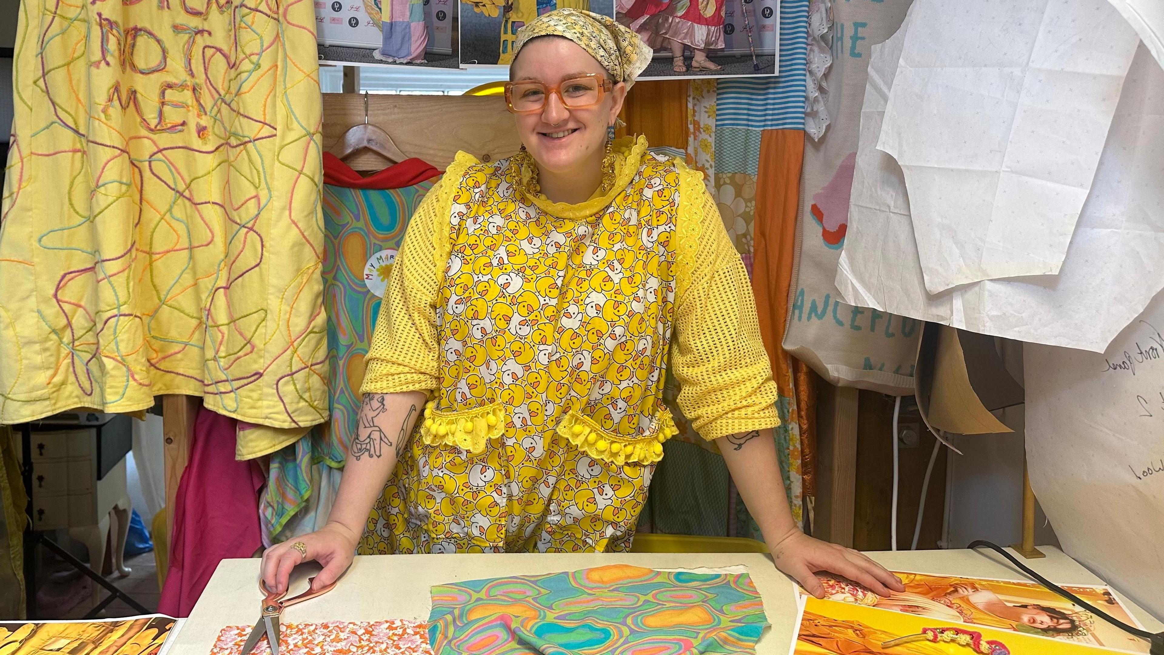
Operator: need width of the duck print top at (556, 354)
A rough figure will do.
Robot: 0.5 metres
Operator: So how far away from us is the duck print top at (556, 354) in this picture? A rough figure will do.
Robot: 1.7 metres
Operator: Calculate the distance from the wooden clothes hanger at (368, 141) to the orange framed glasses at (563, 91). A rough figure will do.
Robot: 0.5 metres
